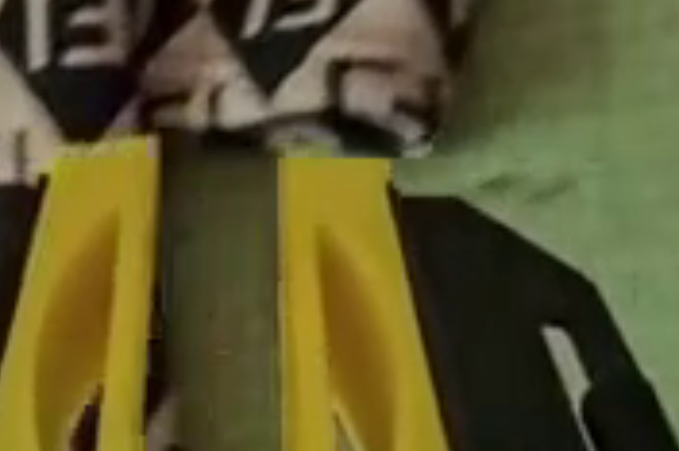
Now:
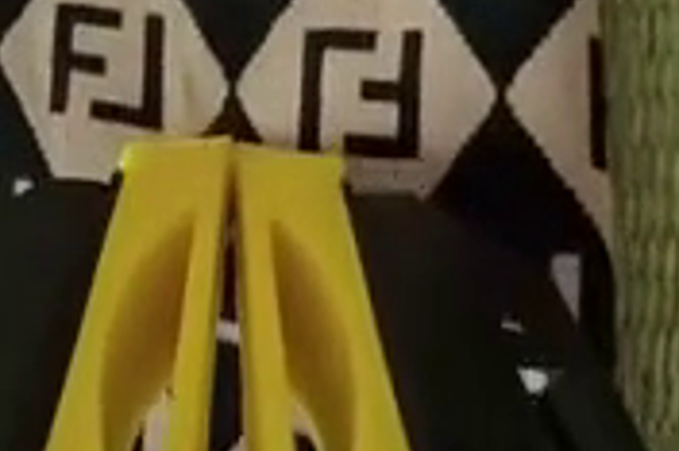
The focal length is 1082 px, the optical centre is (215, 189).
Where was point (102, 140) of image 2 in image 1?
out of view
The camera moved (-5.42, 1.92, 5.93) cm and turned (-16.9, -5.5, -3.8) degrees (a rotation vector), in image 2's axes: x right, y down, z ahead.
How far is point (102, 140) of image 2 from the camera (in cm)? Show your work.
In image 1: out of view, so can't triangulate
Depth ≈ 22.4 cm
